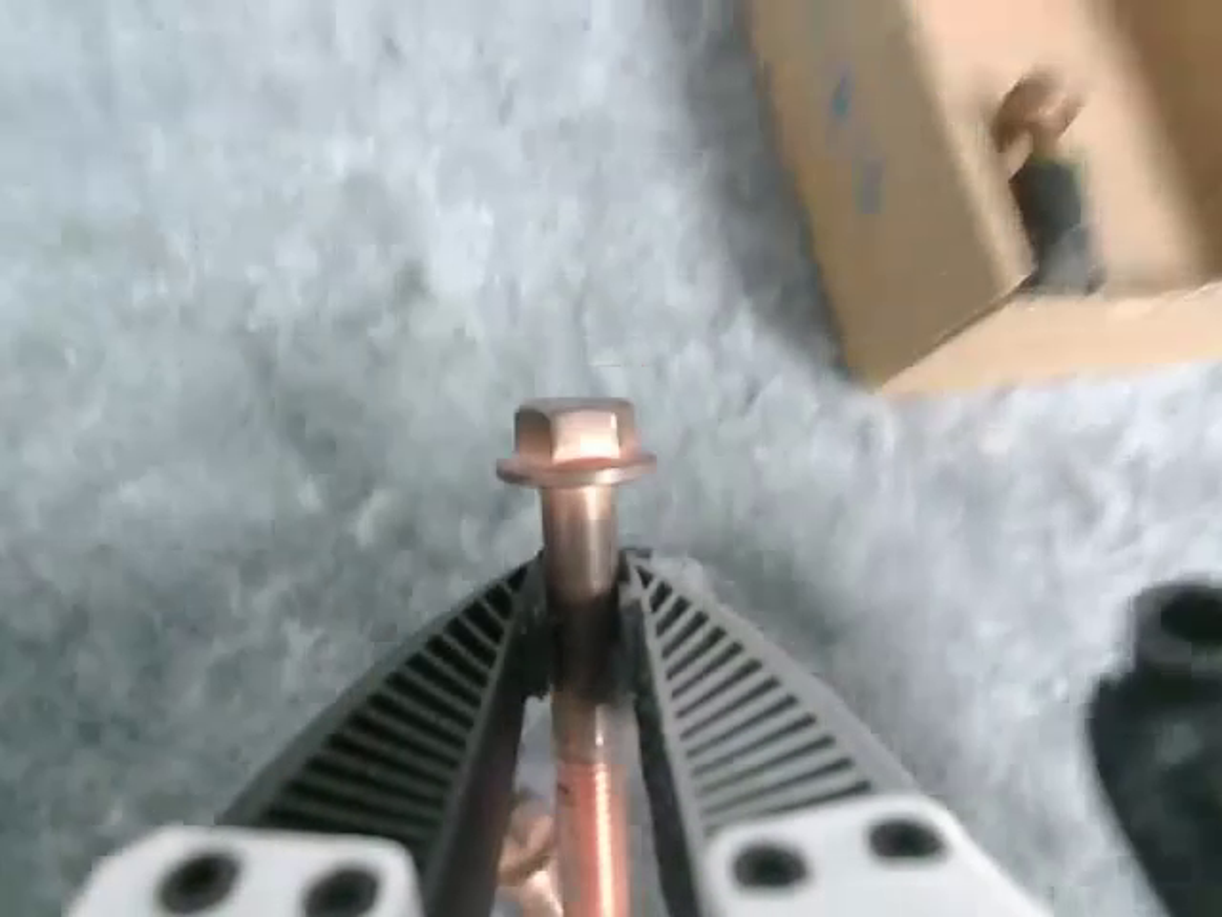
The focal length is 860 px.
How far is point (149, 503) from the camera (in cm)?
14.7
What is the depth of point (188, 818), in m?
0.133
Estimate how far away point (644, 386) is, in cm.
18.3
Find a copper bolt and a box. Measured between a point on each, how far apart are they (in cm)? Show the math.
Copper bolt: pixel (1037, 109), depth ~ 22.5 cm
Box: pixel (884, 90), depth ~ 17.6 cm
Gap in the image plane ~ 5.8 cm
Depth gap = 22.5 - 17.6 = 4.9 cm
Distance = sqrt(gap in the image plane**2 + depth gap**2) = sqrt(5.8**2 + 4.9**2) = 7.6 cm
